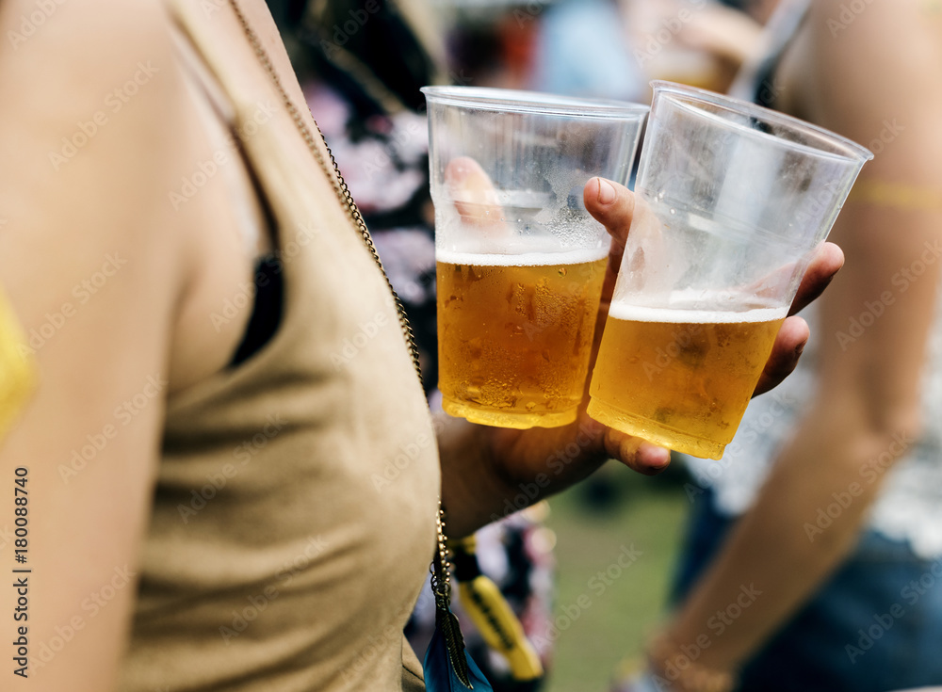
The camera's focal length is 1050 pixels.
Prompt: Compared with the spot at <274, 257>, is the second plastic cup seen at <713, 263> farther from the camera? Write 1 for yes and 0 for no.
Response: 1

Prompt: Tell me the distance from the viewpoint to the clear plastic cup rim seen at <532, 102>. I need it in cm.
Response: 42.9 centimeters

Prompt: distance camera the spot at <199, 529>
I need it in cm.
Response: 37.3 centimeters

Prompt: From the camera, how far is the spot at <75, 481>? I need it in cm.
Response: 31.2 centimeters

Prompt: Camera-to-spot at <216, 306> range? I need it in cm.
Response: 34.0 centimeters

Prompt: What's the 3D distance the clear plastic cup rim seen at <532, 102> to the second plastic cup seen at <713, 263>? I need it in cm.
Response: 9.8 centimeters

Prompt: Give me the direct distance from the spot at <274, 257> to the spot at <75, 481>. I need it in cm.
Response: 9.7 centimeters

